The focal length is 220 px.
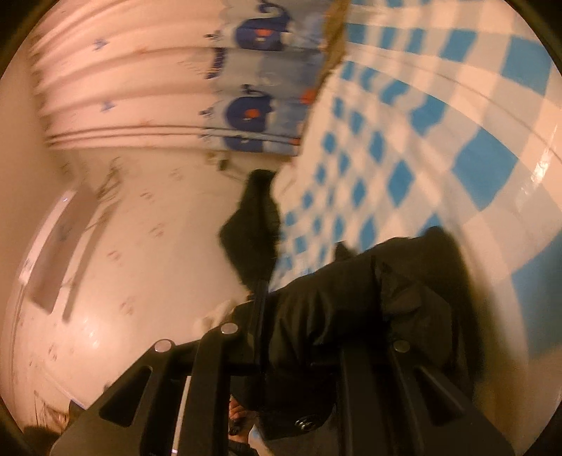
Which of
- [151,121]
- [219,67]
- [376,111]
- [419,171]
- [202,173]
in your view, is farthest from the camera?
[202,173]

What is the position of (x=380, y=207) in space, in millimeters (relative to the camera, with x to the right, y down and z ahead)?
(147, -43, 304)

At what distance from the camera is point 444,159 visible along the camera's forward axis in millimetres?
151

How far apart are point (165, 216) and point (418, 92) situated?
1486 millimetres

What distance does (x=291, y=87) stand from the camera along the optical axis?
74.8 cm

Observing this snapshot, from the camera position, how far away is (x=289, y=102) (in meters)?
0.835

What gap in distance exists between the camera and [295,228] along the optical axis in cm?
74.6

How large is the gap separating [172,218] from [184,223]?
114 mm

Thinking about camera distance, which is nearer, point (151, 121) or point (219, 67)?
point (219, 67)

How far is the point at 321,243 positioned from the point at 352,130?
1.028ft

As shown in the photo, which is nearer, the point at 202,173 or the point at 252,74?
the point at 252,74

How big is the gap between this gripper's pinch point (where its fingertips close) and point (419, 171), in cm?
21.0

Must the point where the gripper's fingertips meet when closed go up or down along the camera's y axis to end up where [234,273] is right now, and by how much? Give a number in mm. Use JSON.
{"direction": "down", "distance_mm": 171}

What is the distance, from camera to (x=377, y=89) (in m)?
0.297

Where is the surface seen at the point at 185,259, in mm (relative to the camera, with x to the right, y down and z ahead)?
(-576, 133, 1178)

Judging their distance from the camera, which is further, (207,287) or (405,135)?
(207,287)

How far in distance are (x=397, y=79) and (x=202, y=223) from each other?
4.308 feet

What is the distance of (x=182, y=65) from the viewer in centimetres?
65.8

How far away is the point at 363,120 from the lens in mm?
364

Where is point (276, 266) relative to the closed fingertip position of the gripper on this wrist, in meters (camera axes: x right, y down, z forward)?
(-0.034, 0.101, 0.850)

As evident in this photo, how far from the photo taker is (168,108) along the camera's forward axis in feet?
2.725

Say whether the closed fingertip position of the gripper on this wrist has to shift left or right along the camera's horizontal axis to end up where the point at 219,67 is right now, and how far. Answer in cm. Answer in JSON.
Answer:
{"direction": "left", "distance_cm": 27.2}

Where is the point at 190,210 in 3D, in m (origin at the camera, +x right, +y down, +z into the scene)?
(-0.627, -0.175, 1.371)

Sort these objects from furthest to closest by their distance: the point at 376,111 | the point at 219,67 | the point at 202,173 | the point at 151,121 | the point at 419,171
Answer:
1. the point at 202,173
2. the point at 151,121
3. the point at 219,67
4. the point at 376,111
5. the point at 419,171

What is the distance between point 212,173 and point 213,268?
623 millimetres

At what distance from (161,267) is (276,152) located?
0.909 meters

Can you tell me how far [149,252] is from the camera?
1150mm
